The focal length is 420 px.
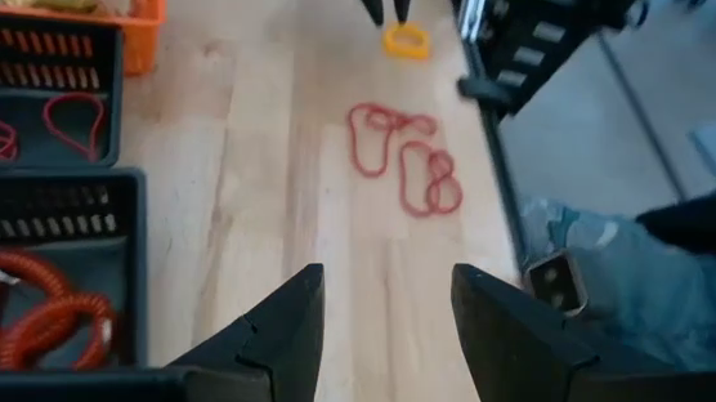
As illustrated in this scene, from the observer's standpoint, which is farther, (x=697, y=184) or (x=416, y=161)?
(x=697, y=184)

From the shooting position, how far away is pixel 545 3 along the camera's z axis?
0.56m

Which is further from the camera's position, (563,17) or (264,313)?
(563,17)

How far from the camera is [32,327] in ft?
0.63

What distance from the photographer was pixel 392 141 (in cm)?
35.7

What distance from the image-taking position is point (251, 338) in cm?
6.7

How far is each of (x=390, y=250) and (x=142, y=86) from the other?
22.0 centimetres

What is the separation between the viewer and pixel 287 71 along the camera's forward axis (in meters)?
0.36

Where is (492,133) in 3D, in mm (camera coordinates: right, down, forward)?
(130, -65, 406)

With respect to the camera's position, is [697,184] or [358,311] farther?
[697,184]

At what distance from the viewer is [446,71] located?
1.421 ft

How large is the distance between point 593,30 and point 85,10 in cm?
62.1

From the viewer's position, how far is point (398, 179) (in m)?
0.34

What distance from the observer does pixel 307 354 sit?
8.2 cm

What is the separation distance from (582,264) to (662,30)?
134.28 inches

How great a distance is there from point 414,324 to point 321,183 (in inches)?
4.71

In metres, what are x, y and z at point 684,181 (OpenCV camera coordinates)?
(1.549, -0.094, 1.997)
